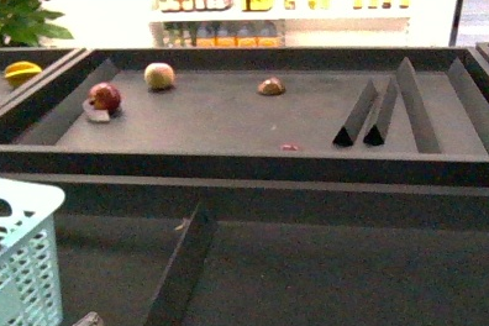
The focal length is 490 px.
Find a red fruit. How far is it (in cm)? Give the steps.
Location: (105, 95)
Edges: (89, 98), (120, 98)
Size in the image = 120 - 89 = 31 px
Physical size: about 7.7 cm
Depth = focal length * physical size / size in the image = 490 * 7.7 / 31 = 121.7 cm
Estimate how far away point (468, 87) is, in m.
1.272
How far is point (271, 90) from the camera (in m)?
1.391
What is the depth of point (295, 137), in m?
1.135
